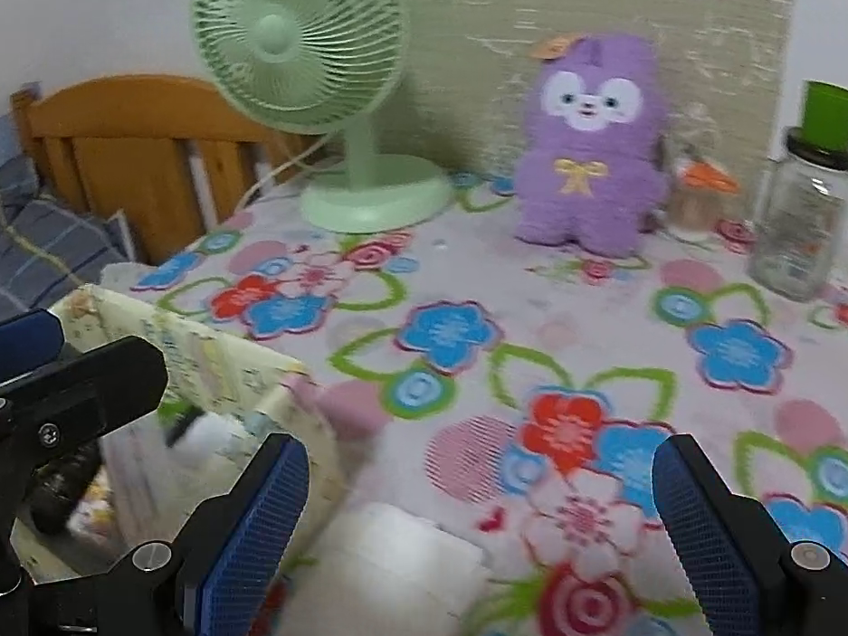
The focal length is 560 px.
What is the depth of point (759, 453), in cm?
30.8
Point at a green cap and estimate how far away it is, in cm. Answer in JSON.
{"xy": [827, 111], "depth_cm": 36.0}
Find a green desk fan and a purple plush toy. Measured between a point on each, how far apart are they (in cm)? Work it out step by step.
Green desk fan: at (300, 22), depth ≈ 39.0 cm
Purple plush toy: at (585, 176), depth ≈ 47.7 cm
Gap in the image plane ≈ 26.2 cm
Depth gap = 47.7 − 39.0 = 8.7 cm
Distance = √(gap in the image plane² + depth gap²) = √(26.2² + 8.7²) = 27.6 cm
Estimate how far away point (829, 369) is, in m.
0.366
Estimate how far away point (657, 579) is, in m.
0.246
